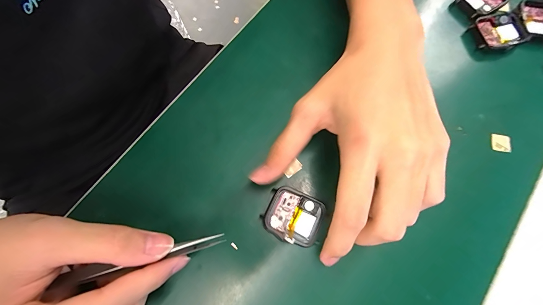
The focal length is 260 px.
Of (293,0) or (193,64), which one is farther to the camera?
(193,64)

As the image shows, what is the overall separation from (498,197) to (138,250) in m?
0.28

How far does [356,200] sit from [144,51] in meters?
0.32

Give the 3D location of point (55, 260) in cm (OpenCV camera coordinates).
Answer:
(-11.9, 5.9, 14.4)

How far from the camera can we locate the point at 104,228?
15.5 cm

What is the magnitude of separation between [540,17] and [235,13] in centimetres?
111.3

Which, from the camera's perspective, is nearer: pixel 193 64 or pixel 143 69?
pixel 143 69

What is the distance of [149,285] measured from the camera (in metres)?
0.16

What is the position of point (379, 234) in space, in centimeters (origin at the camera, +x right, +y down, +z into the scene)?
(6.6, 5.0, 16.0)

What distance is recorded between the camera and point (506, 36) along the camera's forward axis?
0.26 metres

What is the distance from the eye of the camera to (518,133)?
23.6 centimetres

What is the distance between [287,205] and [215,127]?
0.09m

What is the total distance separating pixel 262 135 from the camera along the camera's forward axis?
23.1 centimetres

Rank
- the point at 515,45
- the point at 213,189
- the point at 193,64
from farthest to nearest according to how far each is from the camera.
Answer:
the point at 193,64, the point at 515,45, the point at 213,189

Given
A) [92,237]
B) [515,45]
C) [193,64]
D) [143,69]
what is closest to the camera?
[92,237]

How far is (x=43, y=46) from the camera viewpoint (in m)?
0.27

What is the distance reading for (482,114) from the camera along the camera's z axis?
0.24 m

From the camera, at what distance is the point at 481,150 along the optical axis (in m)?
0.23

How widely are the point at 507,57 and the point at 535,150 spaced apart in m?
0.09

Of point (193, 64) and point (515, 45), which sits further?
point (193, 64)

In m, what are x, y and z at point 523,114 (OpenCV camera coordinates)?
(0.233, -0.035, 0.243)

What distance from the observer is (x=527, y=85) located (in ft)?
0.82

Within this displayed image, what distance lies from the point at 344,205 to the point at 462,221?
132 mm
